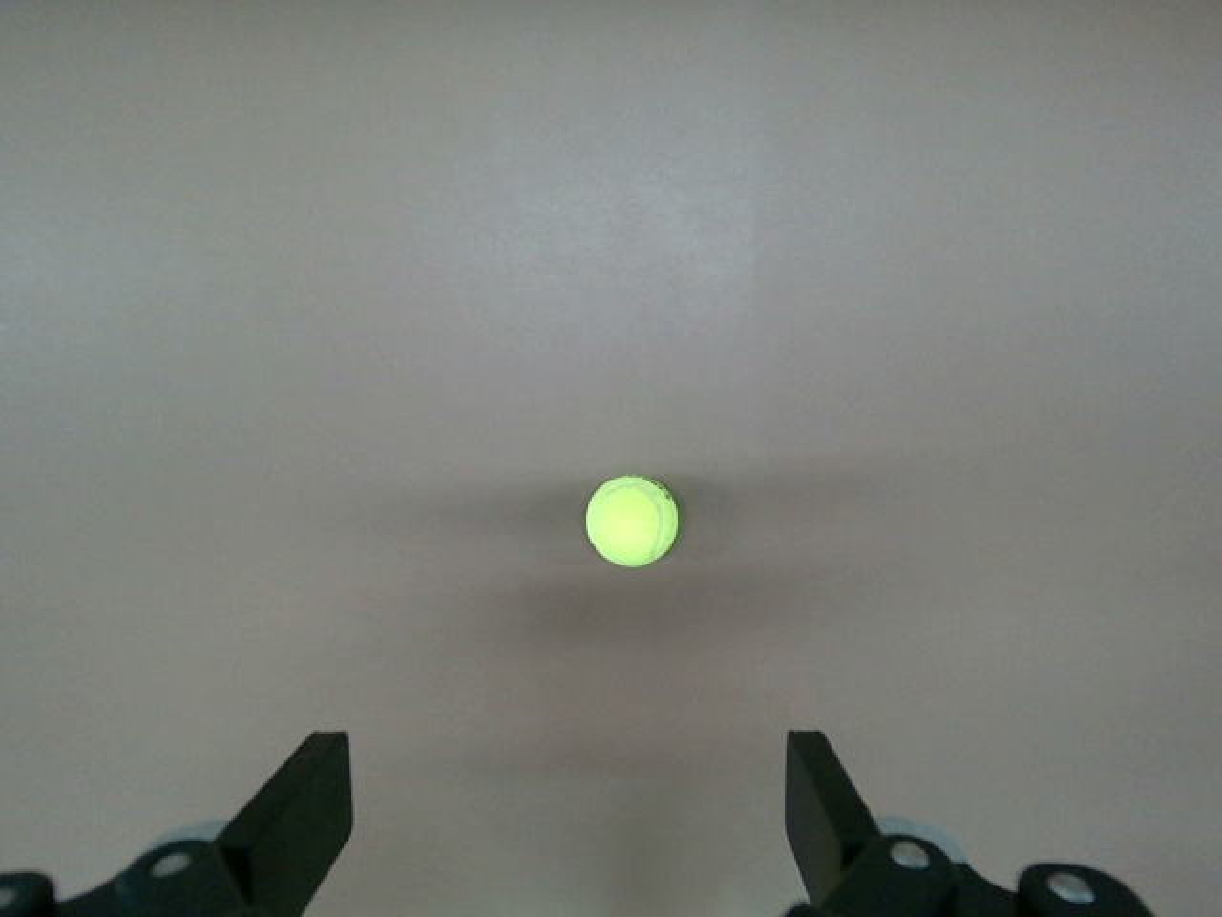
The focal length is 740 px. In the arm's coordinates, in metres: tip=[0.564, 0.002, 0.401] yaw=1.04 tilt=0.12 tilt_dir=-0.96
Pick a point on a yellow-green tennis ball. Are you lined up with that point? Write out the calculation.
Yellow-green tennis ball: at (634, 514)
Spot straight below the gripper: (630, 443)
Error right in the image ≈ 0.005 m
Error up in the image ≈ -0.034 m
Image right, in the arm's axes = (cos(yaw), sin(yaw)) = (cos(1.04), sin(1.04)) = (0.506, 0.862)
Image up, in the arm's axes = (-sin(yaw), cos(yaw)) = (-0.862, 0.506)
Move = error right × image right + error up × image up = 0.005 × (0.506, 0.862) + (-0.034) × (-0.862, 0.506) = (0.032, -0.013) m
Goal = tip + move = (0.564, 0.002) + (0.032, -0.013) = (0.596, -0.011) m
Length of the move = √(0.032² + (-0.013)²) = 0.035 m
Lined up (within 0.02 m)? 0.035 ≥ 0.02, so no
